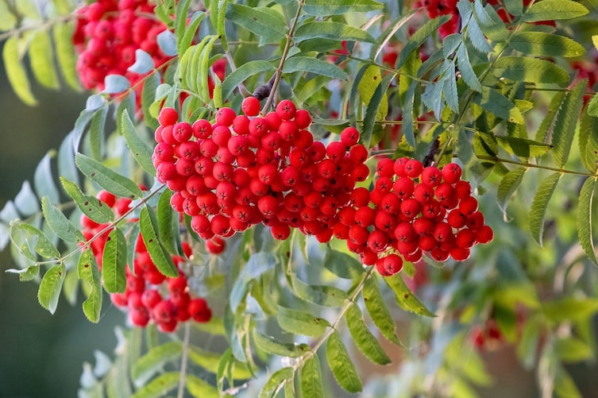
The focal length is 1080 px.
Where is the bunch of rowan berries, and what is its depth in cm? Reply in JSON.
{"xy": [257, 171], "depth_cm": 50.6}
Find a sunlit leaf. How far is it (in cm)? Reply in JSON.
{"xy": [342, 364], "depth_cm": 60.2}
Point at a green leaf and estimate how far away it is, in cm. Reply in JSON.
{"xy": [586, 218], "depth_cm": 54.9}
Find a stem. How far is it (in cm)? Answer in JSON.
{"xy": [531, 164], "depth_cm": 55.0}
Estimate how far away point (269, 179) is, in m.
0.50
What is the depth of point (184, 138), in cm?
50.6
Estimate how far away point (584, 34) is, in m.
0.66
